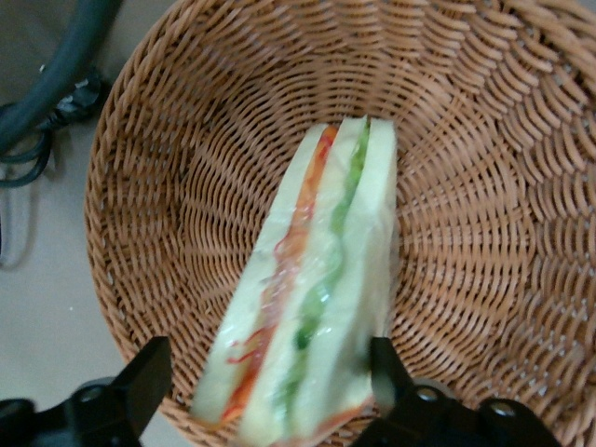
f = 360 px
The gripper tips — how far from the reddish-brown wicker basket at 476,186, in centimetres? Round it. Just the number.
13
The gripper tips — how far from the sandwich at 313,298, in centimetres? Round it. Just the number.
4
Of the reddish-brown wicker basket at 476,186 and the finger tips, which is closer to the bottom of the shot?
the finger tips
